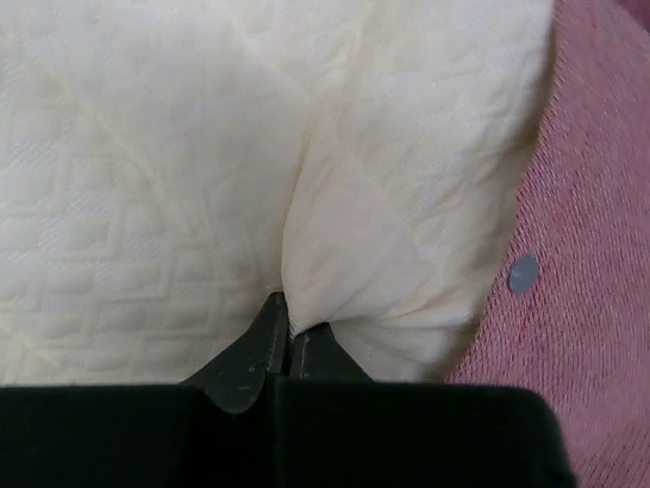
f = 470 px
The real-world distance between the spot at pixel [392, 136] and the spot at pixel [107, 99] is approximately 84 mm.
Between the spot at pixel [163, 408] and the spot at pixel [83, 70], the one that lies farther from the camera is the spot at pixel [83, 70].
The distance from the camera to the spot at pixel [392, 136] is 130 mm.
